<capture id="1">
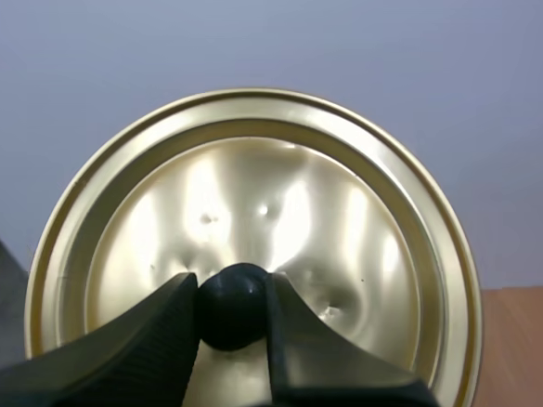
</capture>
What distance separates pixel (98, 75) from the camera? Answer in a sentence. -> Its depth is about 36.6 cm.
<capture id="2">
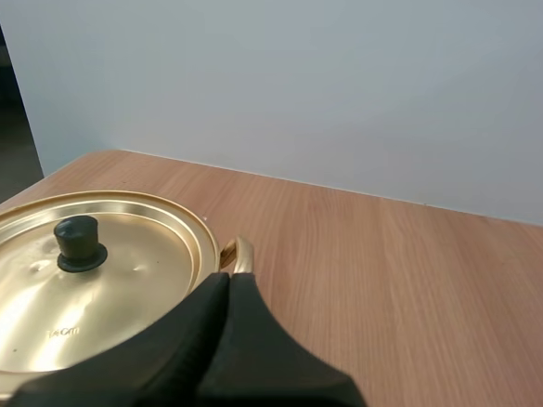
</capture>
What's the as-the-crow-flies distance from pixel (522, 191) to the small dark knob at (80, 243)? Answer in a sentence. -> That's roughly 49.5 cm.
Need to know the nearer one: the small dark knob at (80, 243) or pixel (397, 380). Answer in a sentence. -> It looks like the small dark knob at (80, 243) is nearer.
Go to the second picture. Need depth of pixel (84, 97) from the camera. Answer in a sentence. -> I'd estimate 50.1 cm.
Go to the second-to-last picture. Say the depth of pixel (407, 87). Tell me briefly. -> About 37.4 cm from the camera.
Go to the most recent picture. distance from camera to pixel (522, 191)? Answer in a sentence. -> I'd say 45.3 cm.
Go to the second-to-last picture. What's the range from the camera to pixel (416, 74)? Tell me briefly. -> 36.7 cm.
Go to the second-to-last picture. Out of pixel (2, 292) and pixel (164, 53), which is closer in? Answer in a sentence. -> Pixel (164, 53) is closer to the camera.
